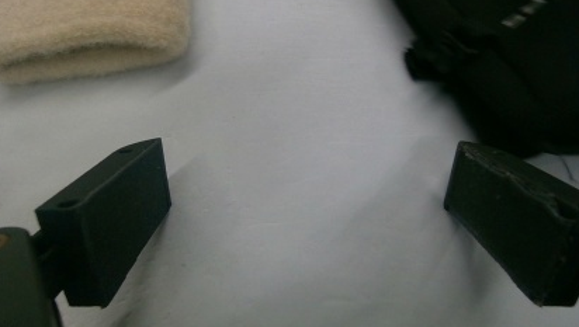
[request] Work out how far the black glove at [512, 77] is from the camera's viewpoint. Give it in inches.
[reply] 3.6 in
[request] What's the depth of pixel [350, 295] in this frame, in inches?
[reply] 3.5 in
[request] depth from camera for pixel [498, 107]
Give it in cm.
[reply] 9.3 cm
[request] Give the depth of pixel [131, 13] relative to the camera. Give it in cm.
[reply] 10.4 cm
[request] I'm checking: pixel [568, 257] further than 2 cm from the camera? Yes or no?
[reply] yes
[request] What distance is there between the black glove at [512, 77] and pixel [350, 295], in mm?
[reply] 80 mm
